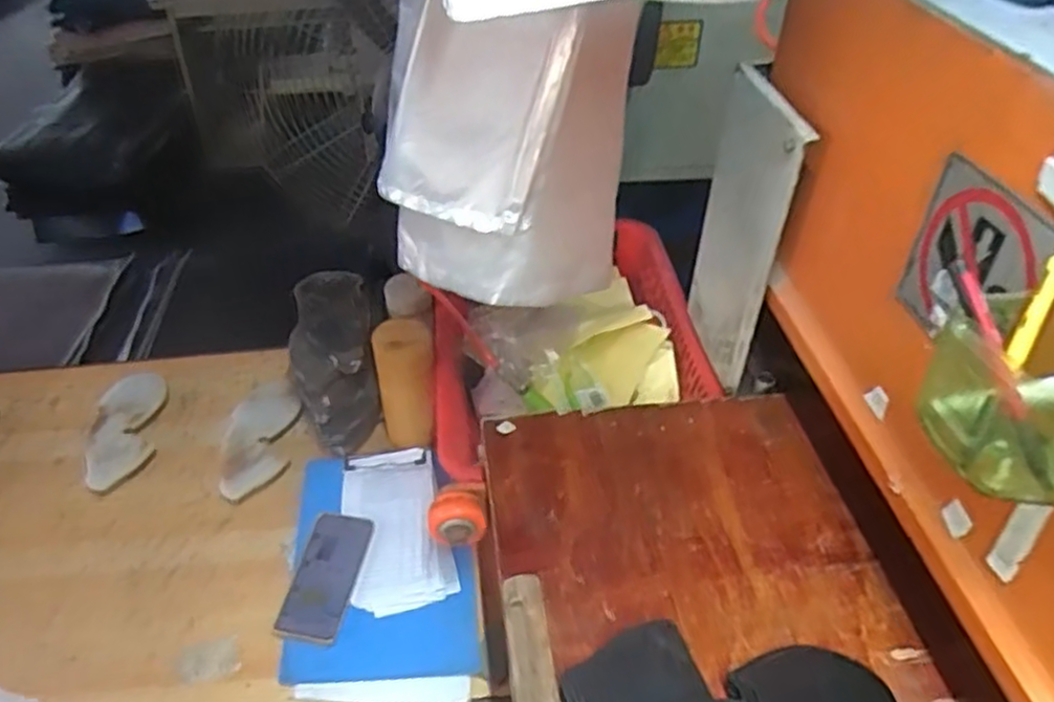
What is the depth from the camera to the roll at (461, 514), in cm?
82.2
